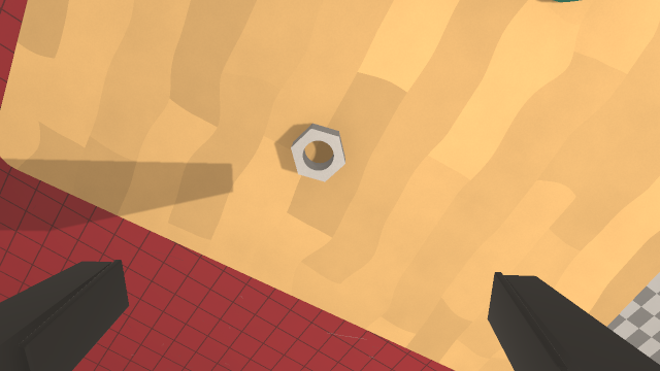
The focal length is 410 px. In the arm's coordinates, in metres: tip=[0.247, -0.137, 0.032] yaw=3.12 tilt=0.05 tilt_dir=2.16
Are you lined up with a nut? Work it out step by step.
Nut: pixel (311, 166)
Spot straight below the gripper: (322, 153)
Error right in the picture ≈ -0.006 m
Error up in the picture ≈ -0.005 m
Picture right, in the arm's axes = (cos(yaw), sin(yaw)) = (cos(3.12), sin(3.12)) = (-1.000, 0.022)
Picture up, in the arm's axes = (-sin(yaw), cos(yaw)) = (-0.022, -1.000)
Move = error right · picture right + error up · picture up = -0.006 · (-1.000, 0.022) + (-0.005) · (-0.022, -1.000) = (0.006, 0.005) m
Target = tip + move = (0.247, -0.137) + (0.006, 0.005) = (0.253, -0.132) m
Length of the move = √(0.006² + 0.005²) = 0.008 m
Lined up (within 0.02 m)? 0.008 < 0.02, so yes
